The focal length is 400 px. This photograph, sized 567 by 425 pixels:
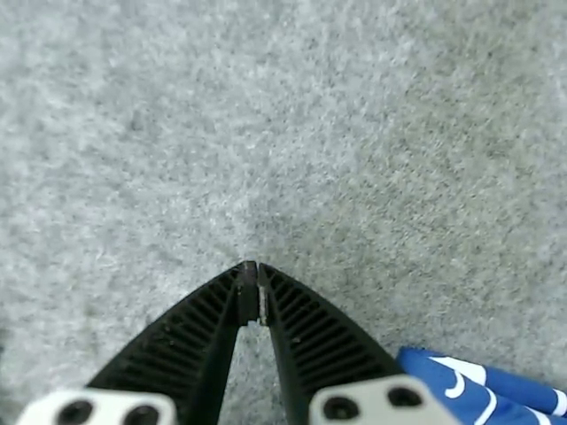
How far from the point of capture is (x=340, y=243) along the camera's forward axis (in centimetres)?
13.6

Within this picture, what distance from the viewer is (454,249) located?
0.14 m

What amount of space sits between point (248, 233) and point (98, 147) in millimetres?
52

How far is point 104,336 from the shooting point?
13.4cm

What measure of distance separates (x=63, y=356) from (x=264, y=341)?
6.7cm

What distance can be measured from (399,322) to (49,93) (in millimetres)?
136

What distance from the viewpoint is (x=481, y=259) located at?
144mm

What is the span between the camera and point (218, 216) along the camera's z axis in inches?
5.08

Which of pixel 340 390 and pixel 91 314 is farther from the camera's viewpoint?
pixel 91 314

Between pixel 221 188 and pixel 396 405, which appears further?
pixel 221 188

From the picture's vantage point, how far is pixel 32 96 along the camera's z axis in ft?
0.39

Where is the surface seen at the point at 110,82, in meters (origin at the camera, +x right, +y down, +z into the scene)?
(-0.048, -0.036, 0.118)

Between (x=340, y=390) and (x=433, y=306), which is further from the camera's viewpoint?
(x=433, y=306)

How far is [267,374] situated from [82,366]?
63 millimetres

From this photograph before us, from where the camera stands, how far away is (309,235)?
0.13 meters

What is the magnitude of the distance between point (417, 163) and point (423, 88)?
2.3 centimetres

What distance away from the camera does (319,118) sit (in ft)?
0.41

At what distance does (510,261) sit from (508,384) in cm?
4.3

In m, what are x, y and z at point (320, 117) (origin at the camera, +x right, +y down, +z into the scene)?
(0.015, -0.028, 0.126)

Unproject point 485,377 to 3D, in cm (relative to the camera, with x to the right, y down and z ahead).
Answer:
(7.5, 6.0, 14.2)

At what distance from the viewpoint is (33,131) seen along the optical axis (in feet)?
0.39
